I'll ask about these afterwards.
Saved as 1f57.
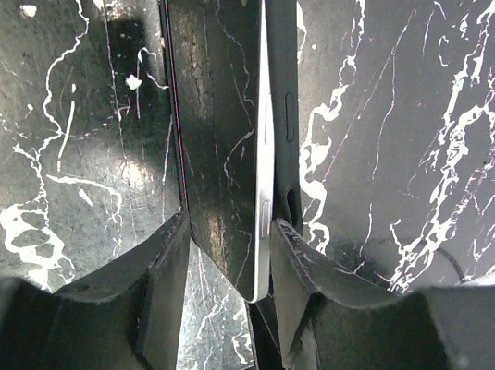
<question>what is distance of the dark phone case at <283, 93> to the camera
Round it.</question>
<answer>approx. 12 centimetres</answer>
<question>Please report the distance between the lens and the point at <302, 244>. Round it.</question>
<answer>approx. 11 centimetres</answer>
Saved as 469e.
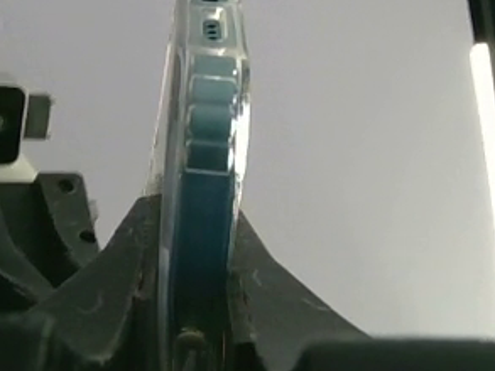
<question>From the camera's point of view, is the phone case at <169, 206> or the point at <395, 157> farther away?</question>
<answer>the point at <395, 157></answer>
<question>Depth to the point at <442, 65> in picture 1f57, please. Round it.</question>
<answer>approx. 24 centimetres</answer>
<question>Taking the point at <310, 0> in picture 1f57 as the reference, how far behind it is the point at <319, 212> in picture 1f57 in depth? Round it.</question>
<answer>approx. 8 centimetres</answer>
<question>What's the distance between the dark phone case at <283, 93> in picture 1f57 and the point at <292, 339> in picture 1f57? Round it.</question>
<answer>approx. 8 centimetres</answer>
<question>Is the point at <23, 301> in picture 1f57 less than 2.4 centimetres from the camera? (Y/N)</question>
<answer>N</answer>
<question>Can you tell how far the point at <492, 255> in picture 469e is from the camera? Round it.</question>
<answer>approx. 96 centimetres</answer>
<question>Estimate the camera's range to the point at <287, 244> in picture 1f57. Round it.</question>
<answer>approx. 11 centimetres</answer>
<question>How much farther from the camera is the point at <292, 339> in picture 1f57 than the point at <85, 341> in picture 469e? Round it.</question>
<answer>3 centimetres</answer>
